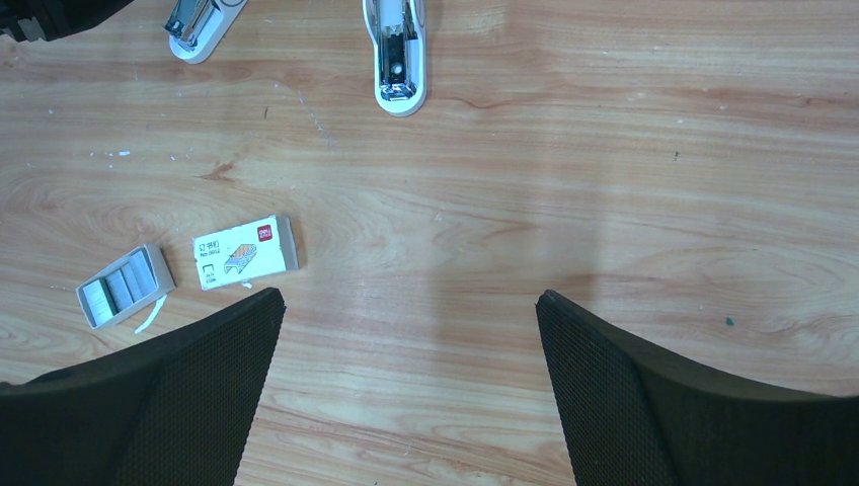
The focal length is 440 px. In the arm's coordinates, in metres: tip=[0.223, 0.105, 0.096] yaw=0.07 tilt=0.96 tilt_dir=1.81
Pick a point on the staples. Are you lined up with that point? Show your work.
Staples: pixel (125, 287)
Where the gripper would land if lowered vertically: (452, 288)
Offset right in the picture ≈ -0.198 m
Offset up in the picture ≈ -0.001 m
Picture right, in the arm's axes = (cos(yaw), sin(yaw)) = (cos(0.07), sin(0.07)) = (0.998, 0.070)
Picture up, in the arm's axes = (-sin(yaw), cos(yaw)) = (-0.070, 0.998)
Move = offset right × picture right + offset up × picture up = -0.198 × (0.998, 0.070) + (-0.001) × (-0.070, 0.998) = (-0.198, -0.015) m
Target = tip + move = (0.223, 0.105) + (-0.198, -0.015) = (0.025, 0.090) m
Length of the move = √((-0.198)² + (-0.015)²) = 0.199 m
Lined up (within 0.02 m)? 0.199 ≥ 0.02, so no
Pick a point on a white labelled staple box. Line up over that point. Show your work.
White labelled staple box: pixel (245, 252)
Where the gripper would land if lowered vertically: (452, 288)
Offset right in the picture ≈ -0.112 m
Offset up in the picture ≈ 0.019 m
Picture right, in the arm's axes = (cos(yaw), sin(yaw)) = (cos(0.07), sin(0.07)) = (0.998, 0.070)
Picture up, in the arm's axes = (-sin(yaw), cos(yaw)) = (-0.070, 0.998)
Move = offset right × picture right + offset up × picture up = -0.112 × (0.998, 0.070) + 0.019 × (-0.070, 0.998) = (-0.113, 0.011) m
Target = tip + move = (0.223, 0.105) + (-0.113, 0.011) = (0.110, 0.116) m
Length of the move = √((-0.113)² + 0.011²) = 0.114 m
Lined up before moving (within 0.02 m)? 0.114 ≥ 0.02, so no
